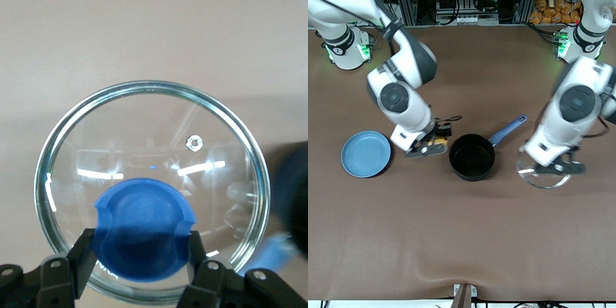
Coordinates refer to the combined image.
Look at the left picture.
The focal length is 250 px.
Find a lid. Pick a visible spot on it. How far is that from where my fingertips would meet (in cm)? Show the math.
Where the fingertips would meet: pixel (140, 250), depth ~ 16.4 cm
Lid: pixel (151, 189), depth ~ 14.0 cm
Ahead = object depth - fingertip depth = 14.0 - 16.4 = -2.4 cm
Right of the fingertips ~ 0.8 cm
Down from the fingertips ~ -4.4 cm
Straight-line distance = sqrt(ahead**2 + right**2 + down**2) = sqrt((-2.4)**2 + 0.8**2 + (-4.4)**2) = 5.1 cm
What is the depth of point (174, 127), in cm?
35.6
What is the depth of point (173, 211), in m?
0.139
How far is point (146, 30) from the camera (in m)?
0.352
